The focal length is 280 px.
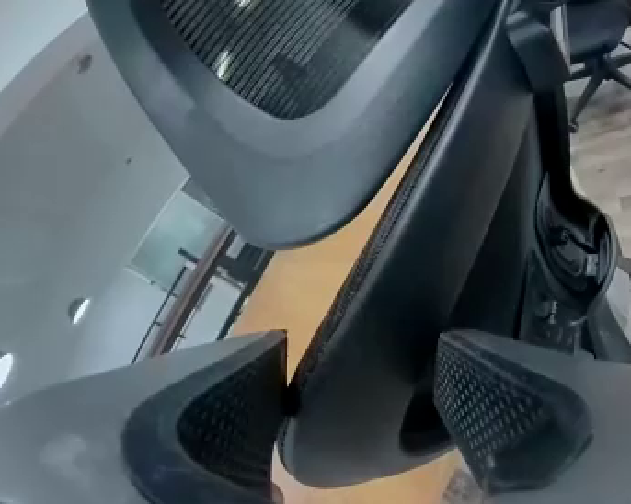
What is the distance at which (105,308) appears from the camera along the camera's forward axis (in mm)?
5727

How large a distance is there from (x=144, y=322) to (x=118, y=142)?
403.5cm

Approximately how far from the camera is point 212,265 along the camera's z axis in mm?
1303

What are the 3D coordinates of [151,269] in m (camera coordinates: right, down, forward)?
(-4.183, 0.549, 6.841)

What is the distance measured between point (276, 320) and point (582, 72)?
6.074 feet

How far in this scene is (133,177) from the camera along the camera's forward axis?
497.5 cm

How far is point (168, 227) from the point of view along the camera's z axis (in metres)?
6.971

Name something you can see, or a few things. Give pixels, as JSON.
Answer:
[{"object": "dark chair bar", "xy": [372, 370]}]

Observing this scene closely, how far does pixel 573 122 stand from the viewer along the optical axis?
0.933 metres

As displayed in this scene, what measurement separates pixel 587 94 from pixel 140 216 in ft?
24.059

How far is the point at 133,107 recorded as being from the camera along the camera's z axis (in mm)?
4017

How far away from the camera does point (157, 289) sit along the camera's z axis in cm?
674.3

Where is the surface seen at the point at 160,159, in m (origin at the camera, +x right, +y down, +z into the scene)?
(-3.387, -1.876, 5.490)

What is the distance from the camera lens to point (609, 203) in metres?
0.731
